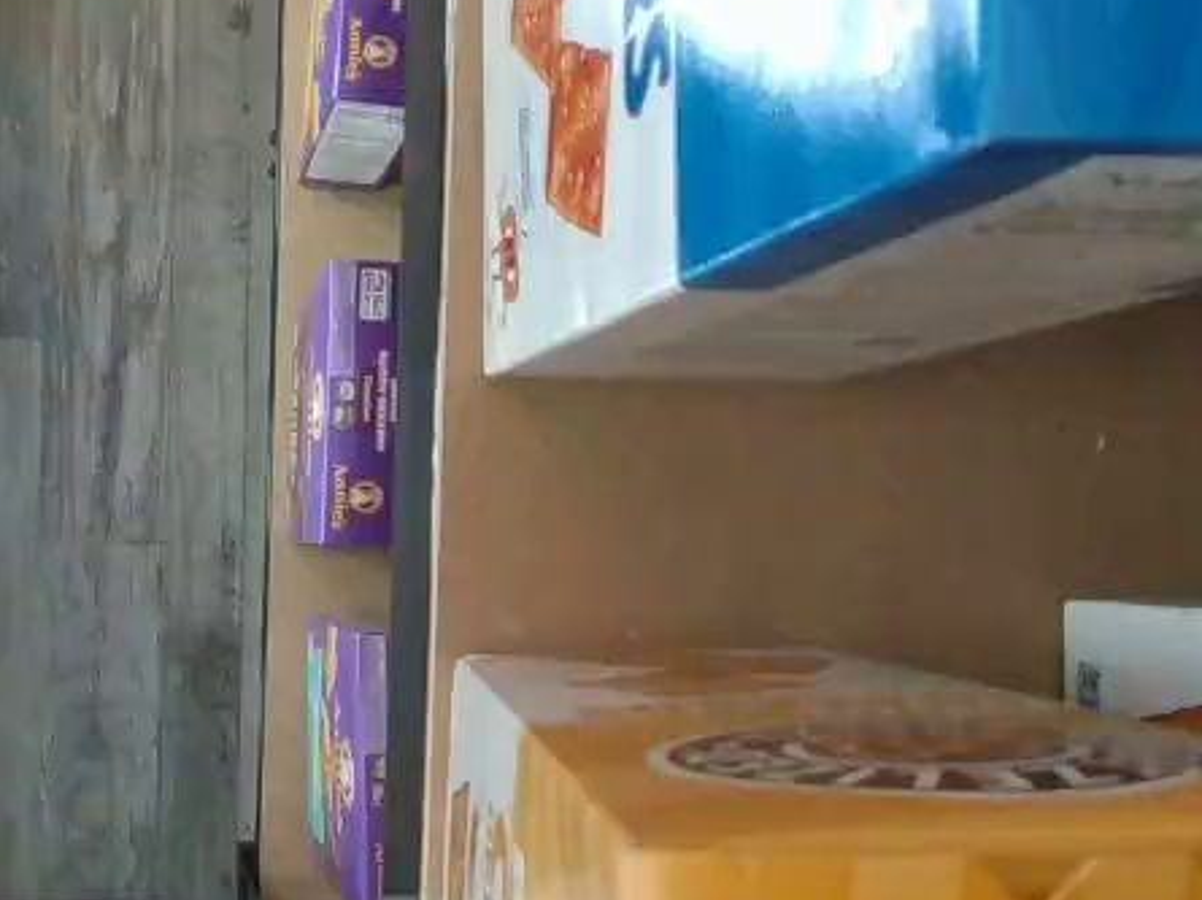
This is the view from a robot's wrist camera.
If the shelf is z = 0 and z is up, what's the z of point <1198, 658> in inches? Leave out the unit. 1.9
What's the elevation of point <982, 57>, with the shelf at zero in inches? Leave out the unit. 8.2
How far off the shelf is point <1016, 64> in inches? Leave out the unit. 8.3
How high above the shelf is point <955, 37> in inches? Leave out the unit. 8.0
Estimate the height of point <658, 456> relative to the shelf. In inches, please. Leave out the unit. 0.0
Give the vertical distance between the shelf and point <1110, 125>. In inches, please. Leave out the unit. 8.4
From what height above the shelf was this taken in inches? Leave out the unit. 12.7
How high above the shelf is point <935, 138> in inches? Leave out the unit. 7.9
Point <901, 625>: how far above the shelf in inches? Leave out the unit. 0.0
